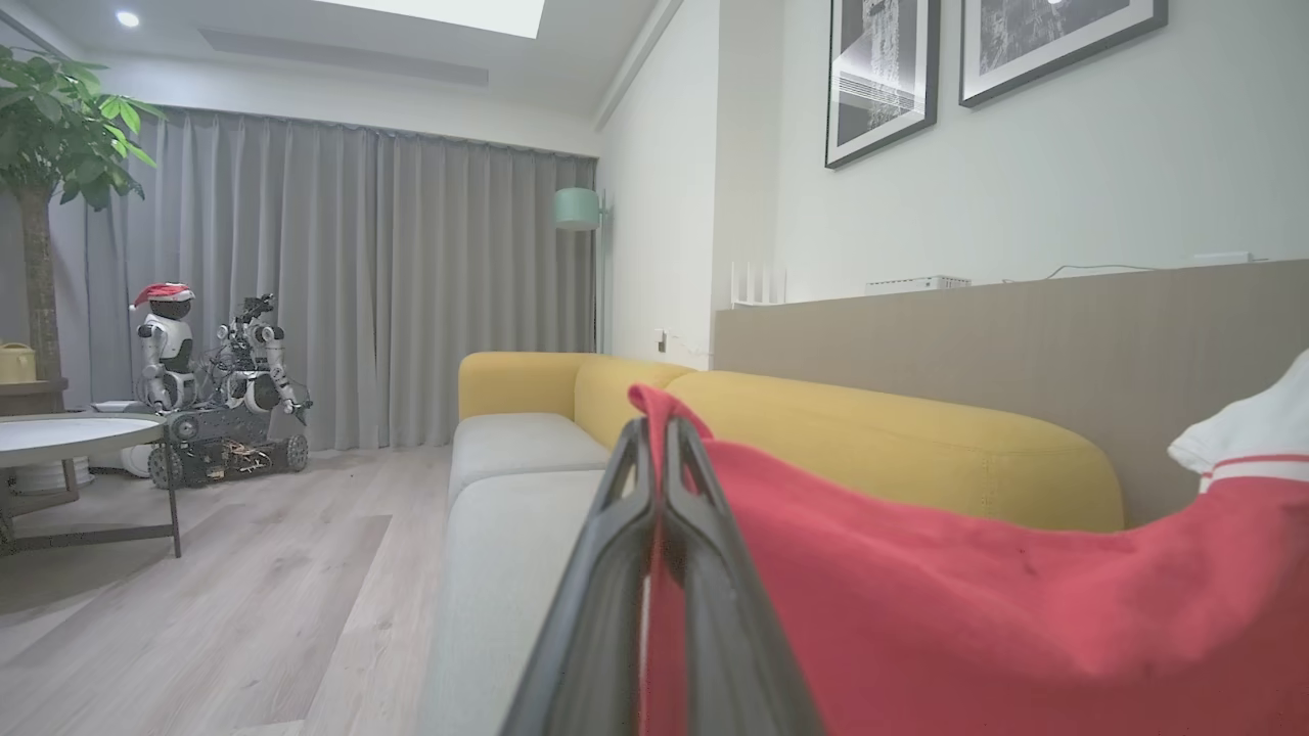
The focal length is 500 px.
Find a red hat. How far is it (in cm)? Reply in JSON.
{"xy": [161, 292], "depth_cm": 262.2}
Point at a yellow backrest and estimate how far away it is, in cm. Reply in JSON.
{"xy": [975, 461], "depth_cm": 61.7}
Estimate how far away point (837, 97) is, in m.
1.605
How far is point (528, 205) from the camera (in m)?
3.551
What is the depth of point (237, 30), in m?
2.574
